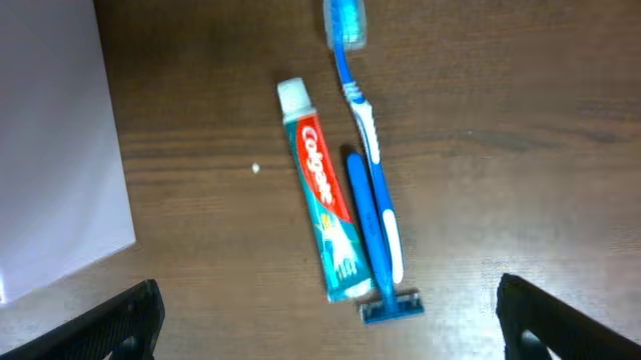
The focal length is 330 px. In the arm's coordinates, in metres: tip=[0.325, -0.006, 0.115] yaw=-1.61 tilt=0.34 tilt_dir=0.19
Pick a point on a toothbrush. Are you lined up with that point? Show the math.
Toothbrush: at (366, 131)
Going straight down, the gripper lands at: (332, 217)
Error right in the image: about 0.021 m
Error up in the image: about 0.053 m
Image right, in the arm's axes = (cos(yaw), sin(yaw)) = (cos(-1.61), sin(-1.61)) = (-0.039, -0.999)
Image up, in the arm's axes = (-sin(yaw), cos(yaw)) = (0.999, -0.039)
Move = error right * image right + error up * image up = 0.021 * (-0.039, -0.999) + 0.053 * (0.999, -0.039) = (0.052, -0.023) m
Target = tip + move = (0.325, -0.006) + (0.052, -0.023) = (0.377, -0.029) m
Distance to move = sqrt(0.052^2 + (-0.023)^2) = 0.057 m
Lined up (within 0.02 m)? 0.057 >= 0.02, so no
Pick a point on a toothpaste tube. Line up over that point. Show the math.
Toothpaste tube: at (321, 201)
Going straight down, the gripper lands at: (332, 217)
Error right in the image: about -0.006 m
Error up in the image: about 0.010 m
Image right, in the arm's axes = (cos(yaw), sin(yaw)) = (cos(-1.61), sin(-1.61)) = (-0.039, -0.999)
Image up, in the arm's axes = (-sin(yaw), cos(yaw)) = (0.999, -0.039)
Move = error right * image right + error up * image up = -0.006 * (-0.039, -0.999) + 0.010 * (0.999, -0.039) = (0.010, 0.006) m
Target = tip + move = (0.325, -0.006) + (0.010, 0.006) = (0.335, 0.000) m
Distance to move = sqrt(0.010^2 + 0.006^2) = 0.012 m
Already lined up (within 0.02 m)? 0.012 < 0.02, so yes
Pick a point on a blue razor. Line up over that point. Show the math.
Blue razor: at (376, 261)
Going straight down, the gripper lands at: (332, 217)
Error right in the image: about 0.029 m
Error up in the image: about -0.029 m
Image right, in the arm's axes = (cos(yaw), sin(yaw)) = (cos(-1.61), sin(-1.61)) = (-0.039, -0.999)
Image up, in the arm's axes = (-sin(yaw), cos(yaw)) = (0.999, -0.039)
Move = error right * image right + error up * image up = 0.029 * (-0.039, -0.999) + (-0.029) * (0.999, -0.039) = (-0.030, -0.028) m
Target = tip + move = (0.325, -0.006) + (-0.030, -0.028) = (0.295, -0.034) m
Distance to move = sqrt((-0.030)^2 + (-0.028)^2) = 0.041 m
Already lined up (within 0.02 m)? 0.041 >= 0.02, so no
